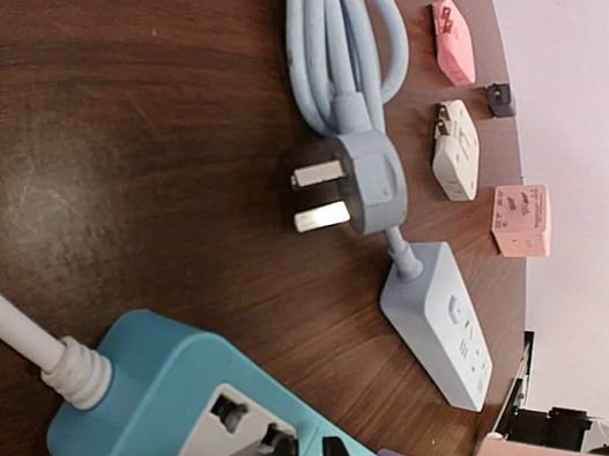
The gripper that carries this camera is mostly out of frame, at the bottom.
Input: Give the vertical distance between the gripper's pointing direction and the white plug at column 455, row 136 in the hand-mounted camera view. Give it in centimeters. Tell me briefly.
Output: Offset is 5.8 cm up.
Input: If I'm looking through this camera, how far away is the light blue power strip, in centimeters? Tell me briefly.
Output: About 6.1 cm from the camera.
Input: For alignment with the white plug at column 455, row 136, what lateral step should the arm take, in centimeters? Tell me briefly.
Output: Something like 9.8 cm to the right.
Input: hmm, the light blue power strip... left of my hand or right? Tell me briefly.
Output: Left, that's it.
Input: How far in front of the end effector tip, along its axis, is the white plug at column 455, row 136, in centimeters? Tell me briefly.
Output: Approximately 19.0 cm.
